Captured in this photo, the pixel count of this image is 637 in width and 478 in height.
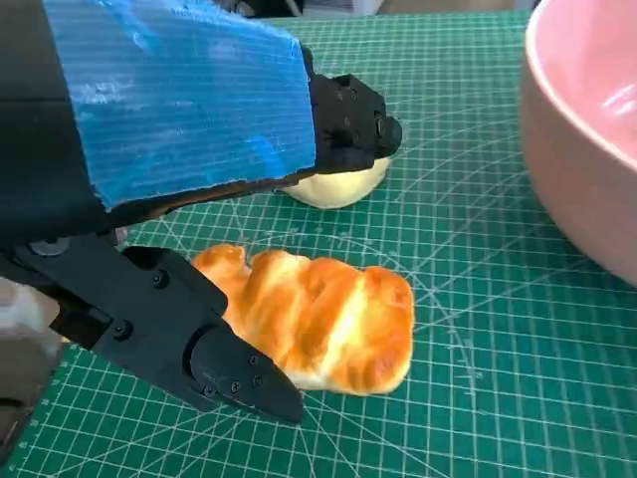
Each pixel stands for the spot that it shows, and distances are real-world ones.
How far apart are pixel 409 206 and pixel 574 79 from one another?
11.4cm

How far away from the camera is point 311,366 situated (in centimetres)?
15.6

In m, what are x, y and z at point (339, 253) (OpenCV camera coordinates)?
(0.013, 0.007, 0.227)

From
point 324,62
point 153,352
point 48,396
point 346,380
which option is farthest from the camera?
point 324,62

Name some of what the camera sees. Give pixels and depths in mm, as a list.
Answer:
- braided bread (319,318): 159 mm

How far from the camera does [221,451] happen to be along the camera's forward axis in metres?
0.175

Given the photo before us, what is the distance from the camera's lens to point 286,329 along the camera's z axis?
0.161m

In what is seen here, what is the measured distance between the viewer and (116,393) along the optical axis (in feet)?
0.641

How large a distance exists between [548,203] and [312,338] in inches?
4.94

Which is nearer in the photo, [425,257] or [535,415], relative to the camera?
[535,415]

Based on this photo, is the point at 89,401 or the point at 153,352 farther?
the point at 89,401

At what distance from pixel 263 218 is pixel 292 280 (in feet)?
0.282

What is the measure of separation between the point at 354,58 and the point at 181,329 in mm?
314

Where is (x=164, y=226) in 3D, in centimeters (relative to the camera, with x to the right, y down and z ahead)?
(-9.9, -1.0, 25.3)

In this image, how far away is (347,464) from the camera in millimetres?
167

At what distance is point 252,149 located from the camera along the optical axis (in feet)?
0.239

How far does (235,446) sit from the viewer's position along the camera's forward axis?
17.6 centimetres

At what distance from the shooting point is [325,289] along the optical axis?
166 mm
